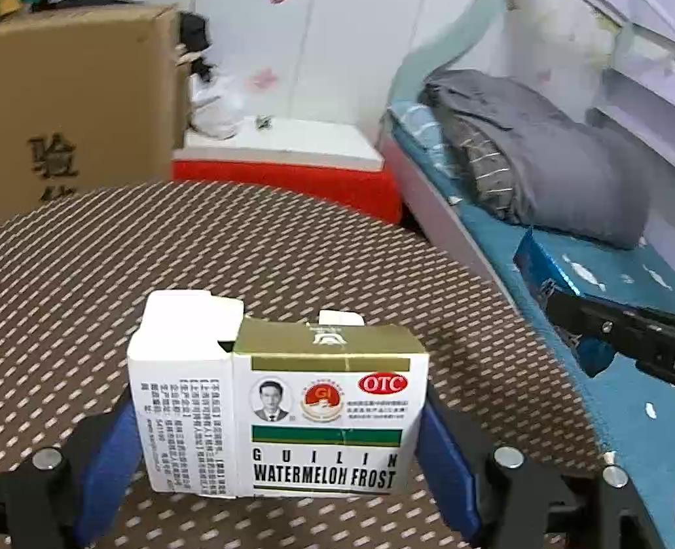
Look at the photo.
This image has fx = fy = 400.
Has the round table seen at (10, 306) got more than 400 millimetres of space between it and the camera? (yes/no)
No

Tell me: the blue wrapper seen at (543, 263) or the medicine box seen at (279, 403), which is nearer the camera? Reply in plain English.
When the blue wrapper seen at (543, 263) and the medicine box seen at (279, 403) are compared by distance to the camera, the closer is the medicine box.

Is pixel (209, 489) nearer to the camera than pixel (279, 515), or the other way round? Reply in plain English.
Looking at pixel (279, 515) and pixel (209, 489), the camera sits closer to pixel (209, 489).

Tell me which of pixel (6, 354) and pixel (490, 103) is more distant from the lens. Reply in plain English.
Comparing how far pixel (6, 354) and pixel (490, 103) are from the camera, the farther is pixel (490, 103).

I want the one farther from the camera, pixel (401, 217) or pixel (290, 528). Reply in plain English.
For pixel (401, 217) versus pixel (290, 528), the deeper object is pixel (401, 217).

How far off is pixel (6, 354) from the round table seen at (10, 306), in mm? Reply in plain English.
In the real scene, the round table seen at (10, 306) and pixel (6, 354) are separated by 45 millimetres, point to point.

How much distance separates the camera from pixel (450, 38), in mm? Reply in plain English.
Pixel (450, 38) is at a depth of 1335 millimetres.

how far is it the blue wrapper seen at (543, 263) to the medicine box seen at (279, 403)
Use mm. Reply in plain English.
The Euclidean distance from the blue wrapper seen at (543, 263) to the medicine box seen at (279, 403) measures 185 millimetres.

